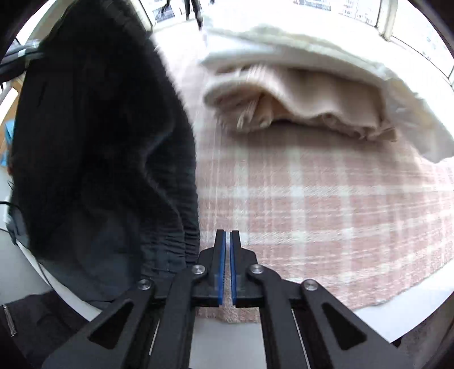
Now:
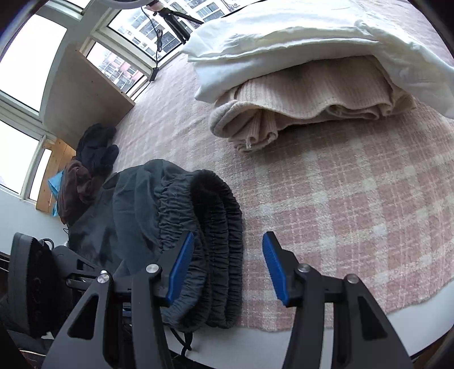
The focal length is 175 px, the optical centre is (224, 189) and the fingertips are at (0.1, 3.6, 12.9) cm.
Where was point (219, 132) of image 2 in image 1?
[211, 103]
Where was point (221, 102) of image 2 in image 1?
[223, 74]
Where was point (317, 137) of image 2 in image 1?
[303, 138]
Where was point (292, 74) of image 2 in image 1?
[299, 76]
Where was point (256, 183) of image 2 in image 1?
[234, 164]
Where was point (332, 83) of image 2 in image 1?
[335, 96]
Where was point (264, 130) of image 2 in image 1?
[258, 115]
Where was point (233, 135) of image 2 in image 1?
[224, 111]
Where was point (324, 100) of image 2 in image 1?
[325, 107]
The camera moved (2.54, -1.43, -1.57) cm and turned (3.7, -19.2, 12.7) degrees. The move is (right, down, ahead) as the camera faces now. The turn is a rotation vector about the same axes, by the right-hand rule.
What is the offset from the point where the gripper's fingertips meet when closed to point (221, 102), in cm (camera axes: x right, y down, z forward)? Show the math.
Match in image 1: (223, 74)
Lens distortion: too large to triangulate
Depth by eye ~ 16.2 cm
Right of the camera ~ -0.3 cm
Down from the camera ~ -8.9 cm
From the fingertips = (right, down, depth) - fingertips = (-0.3, -8.9, 16.2) - (0.1, 3.6, 12.9) = (-0.4, -12.5, 3.3) cm
Between the fingers? no
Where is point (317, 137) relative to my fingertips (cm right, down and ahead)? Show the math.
Match in image 1: (303, 138)
Lens distortion: too large to triangulate
Depth by eye ~ 14.0 cm
Right of the camera ~ 8.6 cm
Down from the camera ~ -4.8 cm
From the fingertips = (right, down, depth) - fingertips = (8.6, -4.8, 14.0) - (0.1, 3.6, 12.9) = (8.5, -8.4, 1.1) cm
Between the fingers? no
